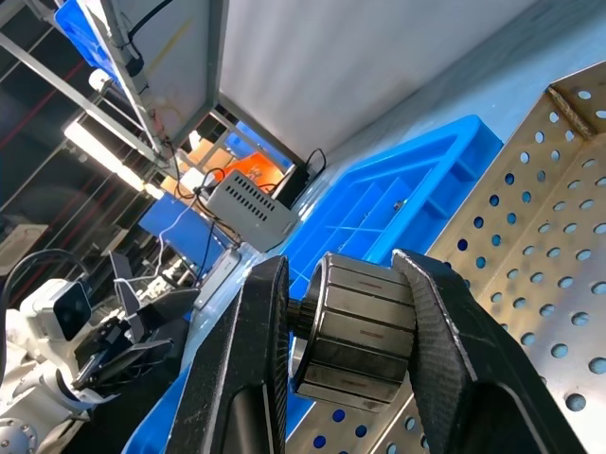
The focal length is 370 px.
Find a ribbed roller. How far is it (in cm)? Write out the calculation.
Position in the image: (350, 357)
Opposite edges: (335, 402), (363, 262)
Size in pixels = sqrt((363 - 335)**2 + (402 - 262)**2) = 143 px
Physical size ~ 3.4 cm
Distance from the camera = focal length * physical size / size in pixels = 370 * 3.4 / 143 = 8.8 cm
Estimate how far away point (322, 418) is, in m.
0.176
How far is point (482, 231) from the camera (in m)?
0.193
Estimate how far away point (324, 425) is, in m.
0.176
